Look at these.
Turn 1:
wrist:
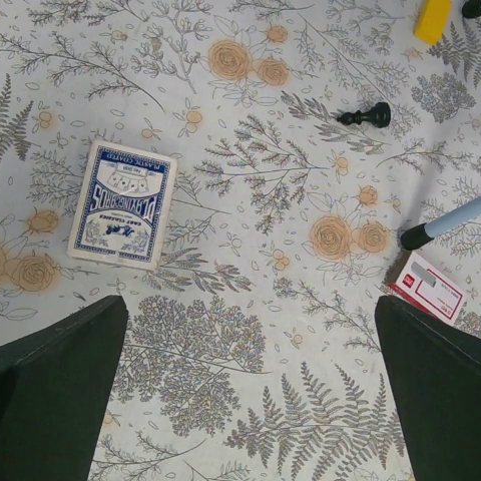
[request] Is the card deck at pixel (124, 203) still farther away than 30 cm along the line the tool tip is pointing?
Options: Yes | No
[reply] No
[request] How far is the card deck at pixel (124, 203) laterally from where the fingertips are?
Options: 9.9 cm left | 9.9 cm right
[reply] 9.9 cm left
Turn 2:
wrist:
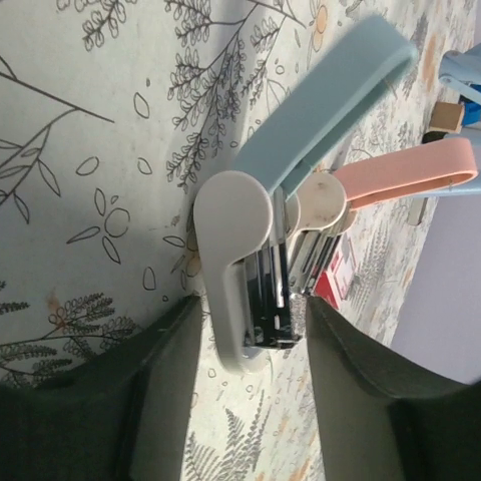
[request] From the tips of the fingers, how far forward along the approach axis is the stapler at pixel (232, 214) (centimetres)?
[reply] 0.7 cm
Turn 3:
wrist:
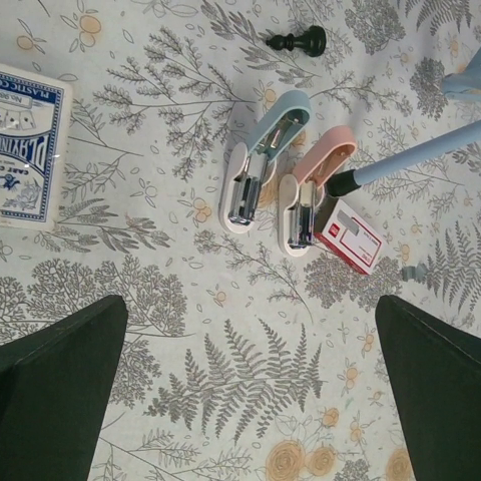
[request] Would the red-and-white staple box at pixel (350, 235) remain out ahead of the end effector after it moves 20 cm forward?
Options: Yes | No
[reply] No
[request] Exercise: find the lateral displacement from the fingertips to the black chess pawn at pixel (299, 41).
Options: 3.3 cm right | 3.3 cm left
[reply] 3.3 cm right
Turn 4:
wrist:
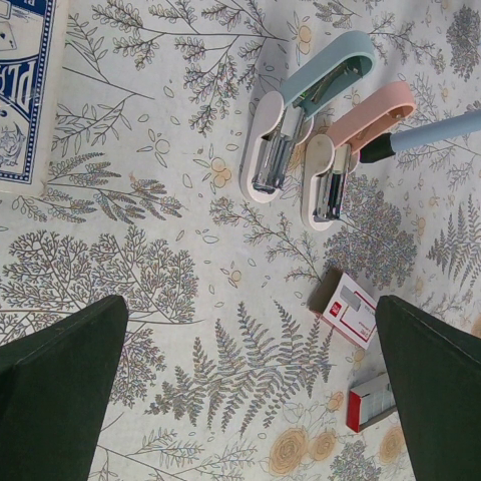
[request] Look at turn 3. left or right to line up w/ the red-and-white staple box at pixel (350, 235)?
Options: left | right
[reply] right
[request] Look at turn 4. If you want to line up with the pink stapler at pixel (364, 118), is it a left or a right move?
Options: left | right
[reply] right
